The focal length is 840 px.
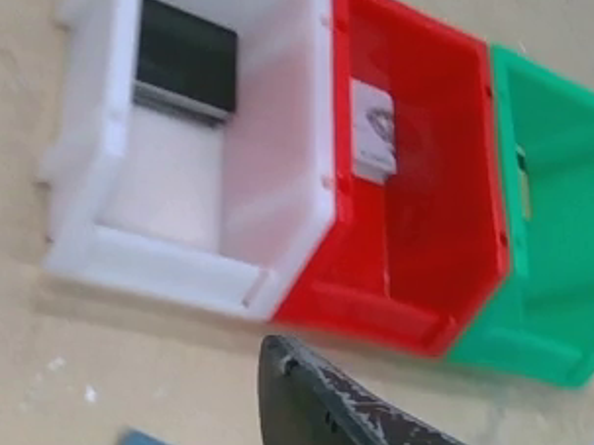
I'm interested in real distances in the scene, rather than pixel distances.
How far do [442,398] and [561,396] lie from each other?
11.4 centimetres

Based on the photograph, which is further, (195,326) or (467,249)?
(467,249)

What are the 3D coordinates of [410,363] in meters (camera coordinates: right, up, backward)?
(0.063, -0.083, -0.520)

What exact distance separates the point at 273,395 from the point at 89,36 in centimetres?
29.5

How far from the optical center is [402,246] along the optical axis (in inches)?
20.62

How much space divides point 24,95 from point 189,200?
103 mm

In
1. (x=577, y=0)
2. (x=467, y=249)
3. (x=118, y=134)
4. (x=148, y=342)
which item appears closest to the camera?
(x=118, y=134)

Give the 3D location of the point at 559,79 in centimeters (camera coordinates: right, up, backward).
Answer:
(15.5, 8.8, -55.7)

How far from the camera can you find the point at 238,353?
0.440 m

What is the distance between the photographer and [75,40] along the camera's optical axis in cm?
41.0

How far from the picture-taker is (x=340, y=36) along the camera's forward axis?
17.26 inches

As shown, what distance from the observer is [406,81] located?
0.541 meters

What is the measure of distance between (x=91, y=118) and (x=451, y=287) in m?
0.232

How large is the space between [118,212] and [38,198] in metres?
0.043

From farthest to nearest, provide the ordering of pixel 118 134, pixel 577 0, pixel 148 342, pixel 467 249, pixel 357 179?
pixel 577 0
pixel 357 179
pixel 467 249
pixel 148 342
pixel 118 134

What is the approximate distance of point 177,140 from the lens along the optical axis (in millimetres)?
450

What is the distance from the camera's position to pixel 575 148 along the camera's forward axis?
23.49 inches

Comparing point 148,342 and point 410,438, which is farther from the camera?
point 148,342

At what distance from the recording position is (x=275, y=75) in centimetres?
45.0

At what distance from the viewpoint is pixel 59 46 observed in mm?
420

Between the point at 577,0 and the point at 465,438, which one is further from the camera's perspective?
the point at 577,0

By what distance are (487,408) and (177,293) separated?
0.249m

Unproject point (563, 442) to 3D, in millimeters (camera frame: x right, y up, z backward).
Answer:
(166, -141, -590)
